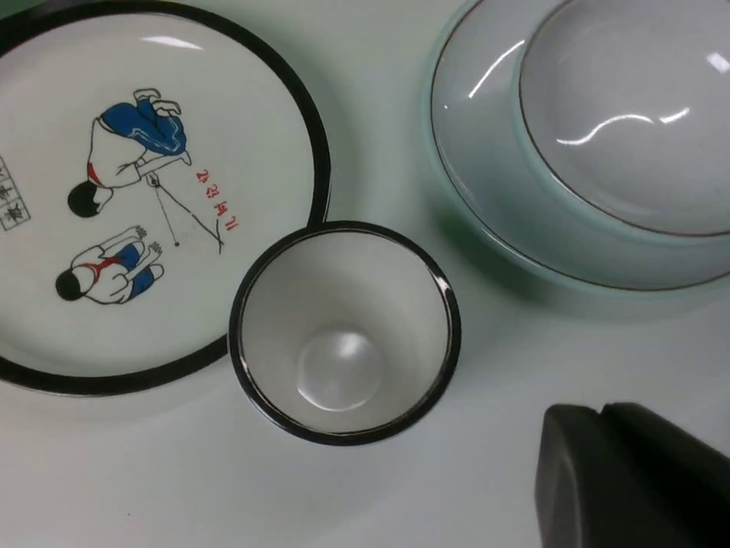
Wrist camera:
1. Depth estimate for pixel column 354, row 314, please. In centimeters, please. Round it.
28 cm
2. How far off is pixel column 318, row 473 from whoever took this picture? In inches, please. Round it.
11 in
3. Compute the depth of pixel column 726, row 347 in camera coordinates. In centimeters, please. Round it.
31 cm
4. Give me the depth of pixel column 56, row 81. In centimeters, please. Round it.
32 cm
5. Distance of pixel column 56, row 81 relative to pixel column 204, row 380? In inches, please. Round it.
6 in
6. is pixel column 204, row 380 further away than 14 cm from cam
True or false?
true
